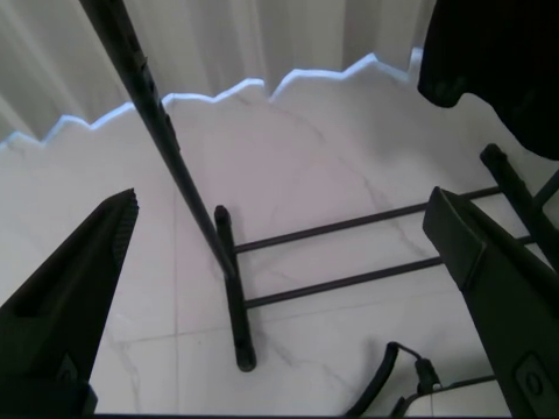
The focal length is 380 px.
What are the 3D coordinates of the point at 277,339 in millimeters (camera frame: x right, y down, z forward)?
(-5, 279, 812)

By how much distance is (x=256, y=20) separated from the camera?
987 millimetres

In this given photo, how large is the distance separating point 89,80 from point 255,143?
1.749 feet

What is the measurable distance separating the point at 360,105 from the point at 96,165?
80.9 cm

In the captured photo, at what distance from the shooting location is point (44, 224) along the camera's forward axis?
995mm

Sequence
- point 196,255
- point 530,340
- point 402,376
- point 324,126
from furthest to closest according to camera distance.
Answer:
point 324,126 > point 196,255 > point 402,376 > point 530,340

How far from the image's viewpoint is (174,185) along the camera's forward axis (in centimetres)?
102.6

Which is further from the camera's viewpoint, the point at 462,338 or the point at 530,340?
the point at 462,338

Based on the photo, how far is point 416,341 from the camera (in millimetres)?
801

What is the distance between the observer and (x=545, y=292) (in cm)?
15.7

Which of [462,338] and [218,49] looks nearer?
[462,338]

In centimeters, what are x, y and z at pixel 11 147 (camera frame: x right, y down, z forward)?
(-85.7, -19.9, 113.6)

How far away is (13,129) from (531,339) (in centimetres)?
141.9

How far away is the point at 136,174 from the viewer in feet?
3.497

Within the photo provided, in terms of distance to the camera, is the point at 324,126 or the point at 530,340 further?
the point at 324,126

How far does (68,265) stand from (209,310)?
721 mm

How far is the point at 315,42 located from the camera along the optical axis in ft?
3.577

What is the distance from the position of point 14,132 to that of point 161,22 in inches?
24.74

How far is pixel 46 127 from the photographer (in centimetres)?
114.0

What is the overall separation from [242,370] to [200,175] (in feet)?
1.744

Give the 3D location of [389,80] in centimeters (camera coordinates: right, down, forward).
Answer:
(33.7, -39.7, 119.4)

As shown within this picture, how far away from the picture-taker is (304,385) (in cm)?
76.2

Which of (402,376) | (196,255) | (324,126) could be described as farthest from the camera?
(324,126)
